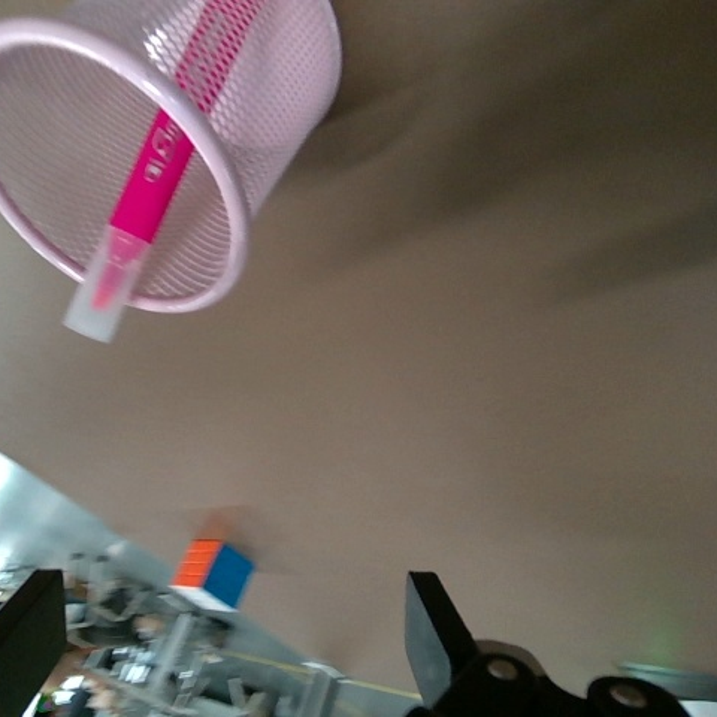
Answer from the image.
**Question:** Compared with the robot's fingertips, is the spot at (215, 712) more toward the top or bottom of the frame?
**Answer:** bottom

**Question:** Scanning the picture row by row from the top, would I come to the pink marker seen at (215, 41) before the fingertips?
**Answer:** yes

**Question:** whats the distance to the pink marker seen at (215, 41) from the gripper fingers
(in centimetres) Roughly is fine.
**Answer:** 14 centimetres

